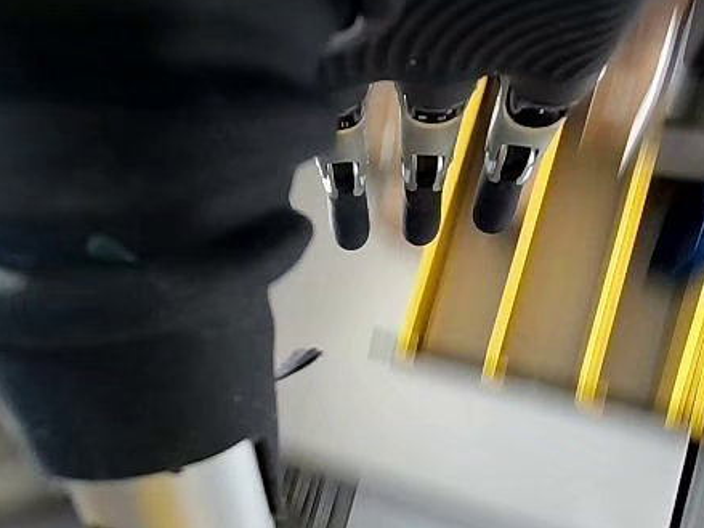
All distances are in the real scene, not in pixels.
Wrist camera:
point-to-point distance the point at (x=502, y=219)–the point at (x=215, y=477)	145 millimetres.
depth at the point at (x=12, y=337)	58 millimetres.
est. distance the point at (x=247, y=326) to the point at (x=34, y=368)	26 millimetres.
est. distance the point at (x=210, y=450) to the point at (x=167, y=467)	6 millimetres.
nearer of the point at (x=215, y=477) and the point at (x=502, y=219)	The point at (x=215, y=477).
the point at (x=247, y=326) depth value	70 millimetres.
